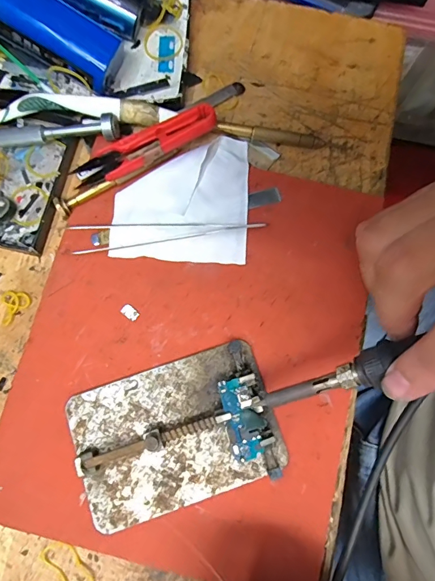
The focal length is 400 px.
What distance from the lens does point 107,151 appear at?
268 millimetres

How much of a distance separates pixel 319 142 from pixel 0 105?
22.1 cm

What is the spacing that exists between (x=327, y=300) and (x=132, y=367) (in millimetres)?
132

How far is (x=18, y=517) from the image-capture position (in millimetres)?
232

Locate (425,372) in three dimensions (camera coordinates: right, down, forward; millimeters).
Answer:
(86, 34, 167)

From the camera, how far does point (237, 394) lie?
23.3 cm

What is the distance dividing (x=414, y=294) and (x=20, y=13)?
277mm

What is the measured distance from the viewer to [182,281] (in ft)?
0.859

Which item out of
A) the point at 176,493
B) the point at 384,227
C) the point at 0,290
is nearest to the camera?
the point at 384,227

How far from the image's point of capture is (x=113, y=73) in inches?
11.50

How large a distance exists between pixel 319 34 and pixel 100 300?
256 millimetres

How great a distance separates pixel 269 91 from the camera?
29.7 centimetres

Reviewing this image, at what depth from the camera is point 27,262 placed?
0.268 metres

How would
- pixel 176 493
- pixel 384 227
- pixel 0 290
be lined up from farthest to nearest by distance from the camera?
pixel 0 290, pixel 176 493, pixel 384 227

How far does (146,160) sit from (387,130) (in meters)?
0.175

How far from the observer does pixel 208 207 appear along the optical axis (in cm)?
26.9

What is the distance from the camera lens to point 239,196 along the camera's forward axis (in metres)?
0.273

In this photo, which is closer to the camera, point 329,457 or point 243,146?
point 329,457

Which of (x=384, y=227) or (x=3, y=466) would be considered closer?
(x=384, y=227)

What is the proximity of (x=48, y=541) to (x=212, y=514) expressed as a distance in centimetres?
9.6

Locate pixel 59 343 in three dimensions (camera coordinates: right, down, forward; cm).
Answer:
(-10.0, 3.3, 25.3)

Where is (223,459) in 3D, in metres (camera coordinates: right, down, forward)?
(0.004, 0.100, 0.238)
